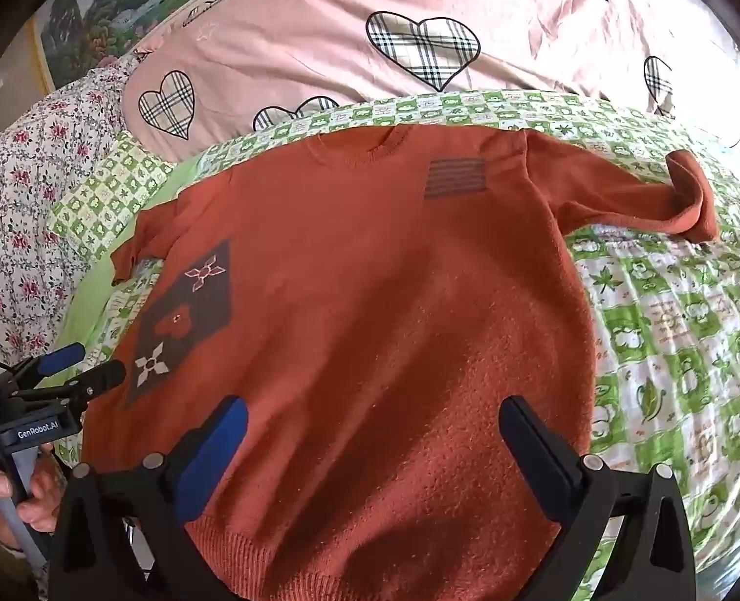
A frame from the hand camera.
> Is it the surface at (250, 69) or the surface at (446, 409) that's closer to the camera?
surface at (446, 409)
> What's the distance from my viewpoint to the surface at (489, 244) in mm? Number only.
252
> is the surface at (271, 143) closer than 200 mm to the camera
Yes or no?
No.
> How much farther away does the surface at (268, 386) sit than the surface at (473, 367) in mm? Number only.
30
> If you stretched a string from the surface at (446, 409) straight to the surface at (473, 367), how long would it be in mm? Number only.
34
